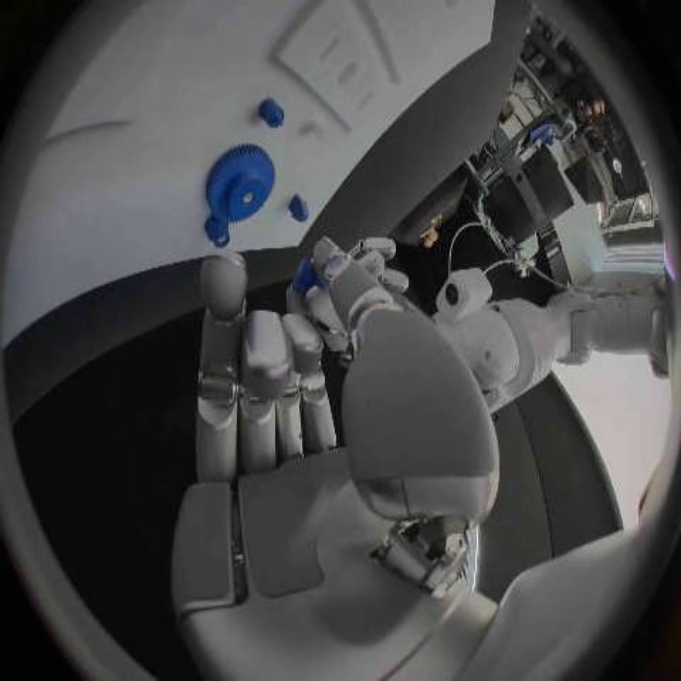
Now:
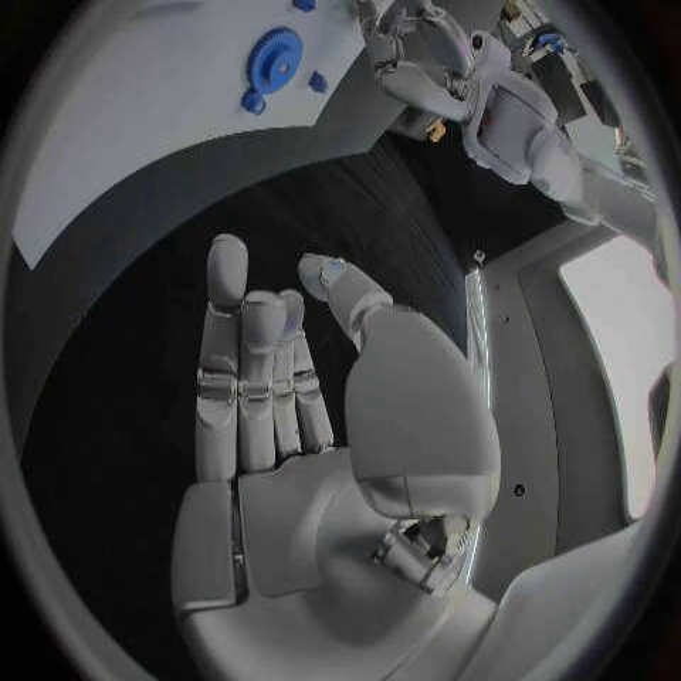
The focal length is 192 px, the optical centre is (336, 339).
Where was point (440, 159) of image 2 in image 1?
[433, 263]
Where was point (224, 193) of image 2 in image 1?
[195, 307]
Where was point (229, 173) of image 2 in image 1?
[199, 290]
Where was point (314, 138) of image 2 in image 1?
[299, 255]
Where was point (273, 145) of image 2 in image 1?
[250, 264]
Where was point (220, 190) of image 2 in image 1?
[190, 304]
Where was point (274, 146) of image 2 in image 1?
[251, 265]
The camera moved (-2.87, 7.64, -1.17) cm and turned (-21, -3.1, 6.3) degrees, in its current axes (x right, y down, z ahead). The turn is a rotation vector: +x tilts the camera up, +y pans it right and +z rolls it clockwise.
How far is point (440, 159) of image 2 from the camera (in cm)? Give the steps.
Same point in image 1: (433, 263)
Lens distortion: too large to triangulate
Estimated depth ≈ 163.2 cm
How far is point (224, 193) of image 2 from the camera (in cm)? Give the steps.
Same point in image 1: (195, 307)
Lens distortion: too large to triangulate
Estimated depth ≈ 22.3 cm
